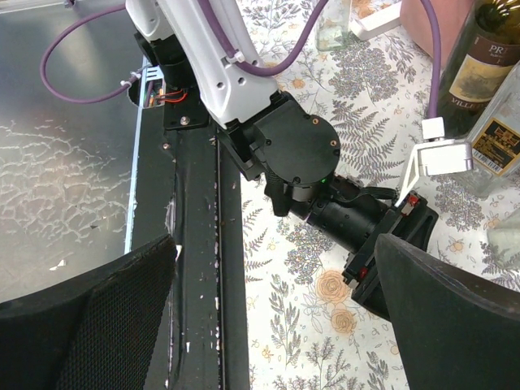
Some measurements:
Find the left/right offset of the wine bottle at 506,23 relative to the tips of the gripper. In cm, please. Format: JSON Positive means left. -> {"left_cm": -21.9}
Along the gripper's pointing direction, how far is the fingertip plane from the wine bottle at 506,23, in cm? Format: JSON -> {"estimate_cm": 26.1}
